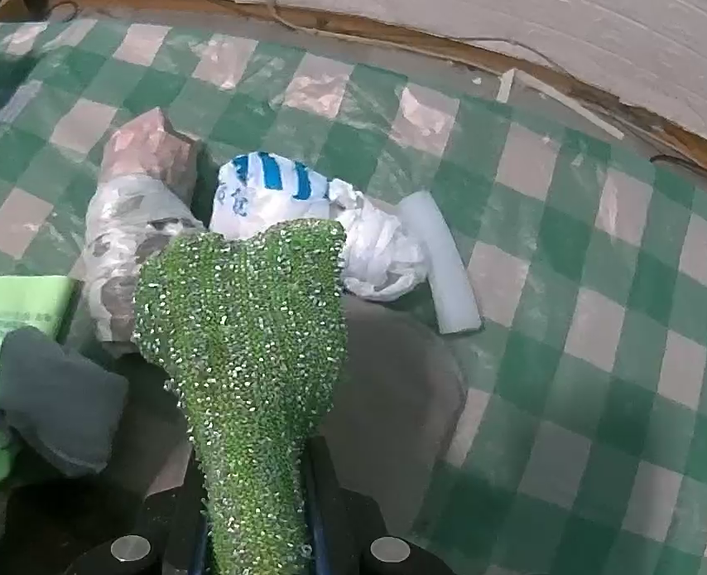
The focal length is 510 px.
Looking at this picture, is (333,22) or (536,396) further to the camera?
(333,22)

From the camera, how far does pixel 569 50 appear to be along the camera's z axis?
28.11 inches

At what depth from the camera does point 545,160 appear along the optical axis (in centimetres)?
25.5

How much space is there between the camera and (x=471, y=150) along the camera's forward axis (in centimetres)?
25.5

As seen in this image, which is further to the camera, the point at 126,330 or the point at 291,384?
the point at 126,330

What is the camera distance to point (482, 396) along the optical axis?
22.4 cm

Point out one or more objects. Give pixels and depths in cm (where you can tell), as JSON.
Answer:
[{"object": "glittery green scrub cloth", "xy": [252, 335], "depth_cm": 11.1}, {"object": "clear plastic bag", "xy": [132, 228]}, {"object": "brown-grey garment", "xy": [396, 402], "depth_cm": 22.1}, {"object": "white-and-blue plastic bag", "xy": [305, 203], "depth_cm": 20.0}]

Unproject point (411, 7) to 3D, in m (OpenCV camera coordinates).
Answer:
(0.113, -0.455, 0.745)

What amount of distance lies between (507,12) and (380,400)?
0.717 meters

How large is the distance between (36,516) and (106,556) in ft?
0.422

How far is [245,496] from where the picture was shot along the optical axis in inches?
3.40

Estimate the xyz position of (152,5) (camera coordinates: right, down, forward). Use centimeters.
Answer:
(-36.8, -57.0, 84.7)

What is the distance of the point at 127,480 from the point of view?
0.641 feet

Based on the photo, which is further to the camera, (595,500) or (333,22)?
(333,22)

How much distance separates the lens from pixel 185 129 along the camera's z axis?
0.259m

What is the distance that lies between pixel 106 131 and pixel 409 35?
0.677m

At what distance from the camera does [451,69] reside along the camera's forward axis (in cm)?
79.5

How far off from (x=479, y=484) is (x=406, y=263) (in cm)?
10.1
